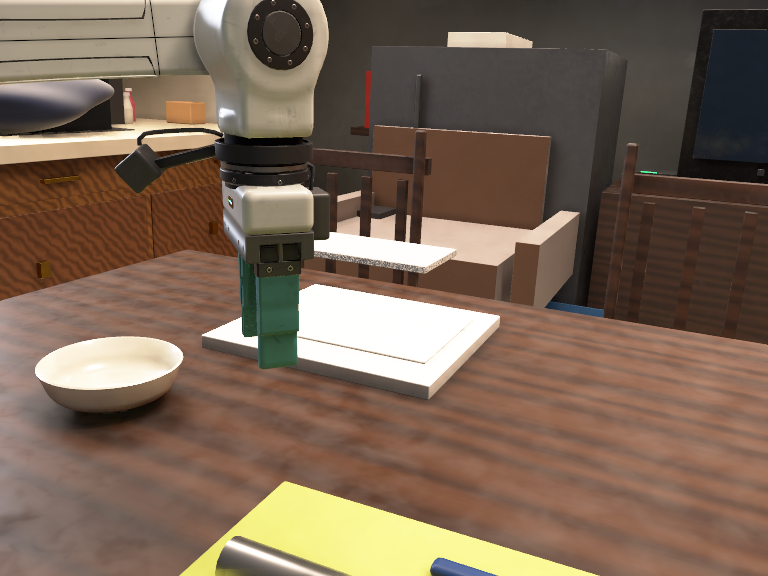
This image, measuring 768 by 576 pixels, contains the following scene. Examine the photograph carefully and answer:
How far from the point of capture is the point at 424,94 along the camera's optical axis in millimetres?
3413

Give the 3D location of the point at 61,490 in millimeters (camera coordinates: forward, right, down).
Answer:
(630, -297, 186)

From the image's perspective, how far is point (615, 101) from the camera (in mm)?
3552

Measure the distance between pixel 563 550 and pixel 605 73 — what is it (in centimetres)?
290.7

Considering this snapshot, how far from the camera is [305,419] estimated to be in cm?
78.5

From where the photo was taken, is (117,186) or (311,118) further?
(117,186)

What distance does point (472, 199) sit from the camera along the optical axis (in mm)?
3384

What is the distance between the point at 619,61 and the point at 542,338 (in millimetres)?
2830

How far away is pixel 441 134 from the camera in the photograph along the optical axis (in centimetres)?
337.3

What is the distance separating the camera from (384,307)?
1.124 meters

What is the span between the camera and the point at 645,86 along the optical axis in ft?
13.355

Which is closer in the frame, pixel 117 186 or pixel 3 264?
pixel 3 264

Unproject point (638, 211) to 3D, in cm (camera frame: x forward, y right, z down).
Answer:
(316.5, 117.5, -35.3)

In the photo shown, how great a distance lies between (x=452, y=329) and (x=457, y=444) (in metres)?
0.310

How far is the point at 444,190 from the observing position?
11.267 feet

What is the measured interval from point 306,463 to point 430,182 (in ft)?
9.414

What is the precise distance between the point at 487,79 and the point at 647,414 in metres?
2.694

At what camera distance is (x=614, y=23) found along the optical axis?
4.062 m

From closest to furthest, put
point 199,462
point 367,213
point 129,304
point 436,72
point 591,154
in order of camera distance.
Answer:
point 199,462, point 129,304, point 367,213, point 591,154, point 436,72

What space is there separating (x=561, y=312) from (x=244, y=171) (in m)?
0.860

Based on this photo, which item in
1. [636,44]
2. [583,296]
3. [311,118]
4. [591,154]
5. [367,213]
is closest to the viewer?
[311,118]

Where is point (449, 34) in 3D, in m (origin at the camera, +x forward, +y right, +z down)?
(3.441, 0.329, -1.273)

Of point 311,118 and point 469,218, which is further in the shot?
point 469,218
